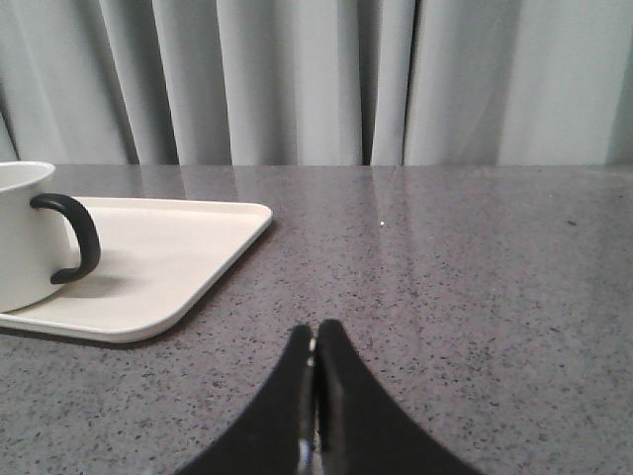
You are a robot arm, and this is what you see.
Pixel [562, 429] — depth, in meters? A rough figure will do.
0.22
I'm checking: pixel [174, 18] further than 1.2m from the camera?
No
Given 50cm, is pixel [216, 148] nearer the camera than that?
No
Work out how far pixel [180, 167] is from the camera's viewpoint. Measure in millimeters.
690
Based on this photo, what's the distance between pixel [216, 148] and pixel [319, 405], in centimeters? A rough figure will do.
68
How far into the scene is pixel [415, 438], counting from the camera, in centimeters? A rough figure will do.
7
